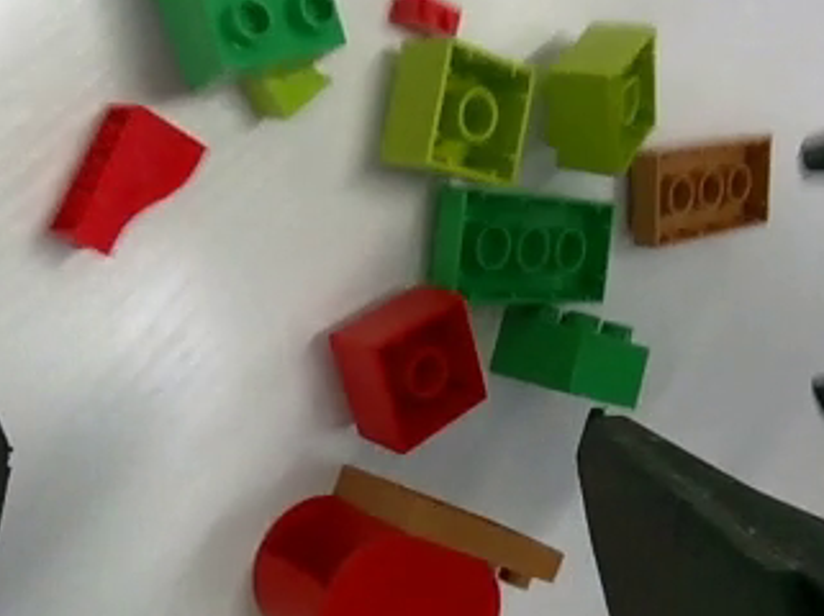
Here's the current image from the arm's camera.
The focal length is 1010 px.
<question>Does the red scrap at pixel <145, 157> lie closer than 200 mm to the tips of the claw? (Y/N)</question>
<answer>Y.</answer>
